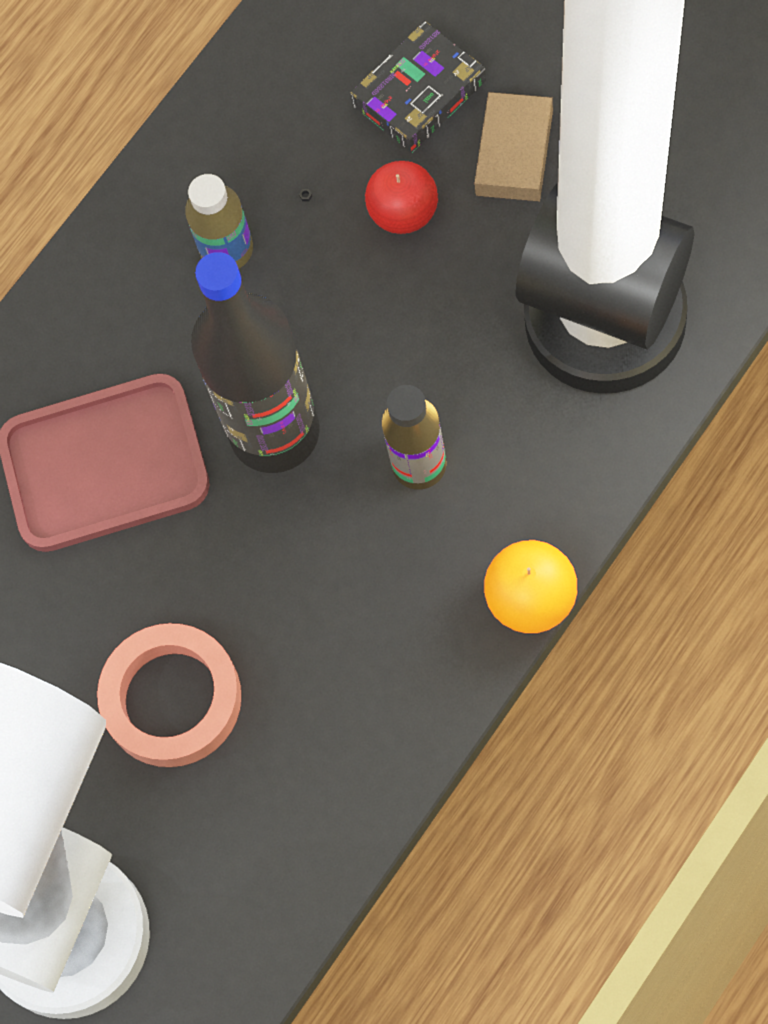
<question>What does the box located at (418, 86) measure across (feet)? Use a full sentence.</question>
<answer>For the box located at (418, 86), the width is 0.3ft.</answer>
